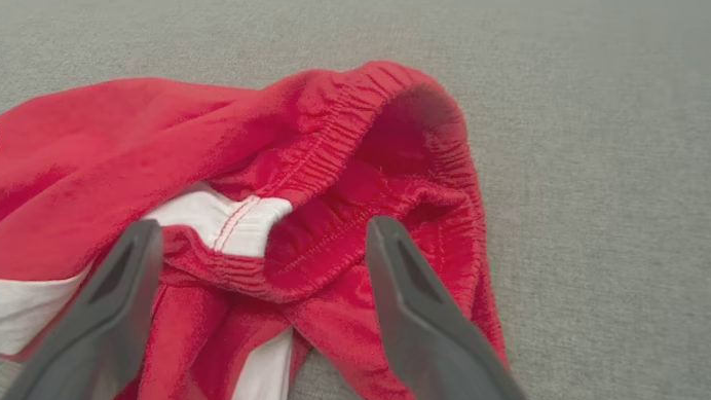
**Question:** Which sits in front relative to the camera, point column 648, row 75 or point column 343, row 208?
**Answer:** point column 343, row 208

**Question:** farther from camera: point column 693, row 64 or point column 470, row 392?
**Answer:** point column 693, row 64

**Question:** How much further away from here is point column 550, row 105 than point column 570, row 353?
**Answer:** 7.9 cm

